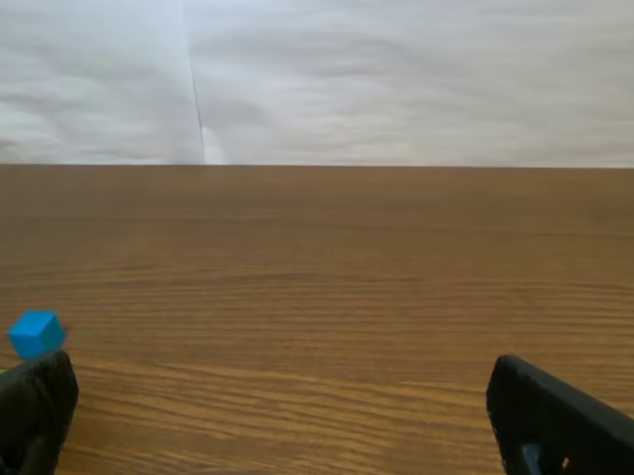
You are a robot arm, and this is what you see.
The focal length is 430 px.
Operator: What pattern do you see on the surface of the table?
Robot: Wood grain lines
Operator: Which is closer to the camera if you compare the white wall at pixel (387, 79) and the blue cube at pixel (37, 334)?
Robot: blue cube
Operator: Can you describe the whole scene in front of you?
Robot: I see a brown wooden table with a small blue cube on the left side, and a bit of something green at the left edge beside one of my dark gripper fingers. My two black fingers reach in from the lower left and lower right corners. Behind the table is a white, slightly wrinkled backdrop.
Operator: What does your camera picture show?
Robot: It shows a mostly empty brown wooden tabletop with a blue cube on the left, a white backdrop behind it, and my black gripper fingers at the lower corners.
